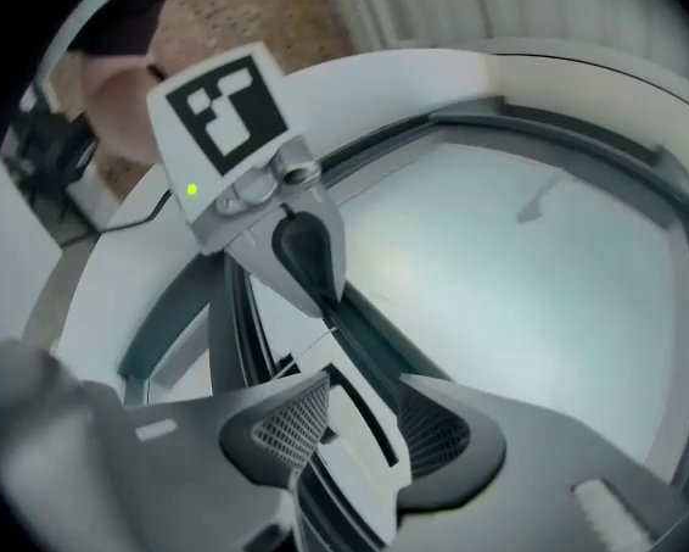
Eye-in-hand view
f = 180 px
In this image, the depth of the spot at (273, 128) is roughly 8.1 cm.
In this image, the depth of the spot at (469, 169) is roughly 35.6 cm.
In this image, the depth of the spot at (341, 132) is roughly 44.5 cm.
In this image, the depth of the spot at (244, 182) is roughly 9.8 cm.
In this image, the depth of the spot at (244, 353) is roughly 20.3 cm.
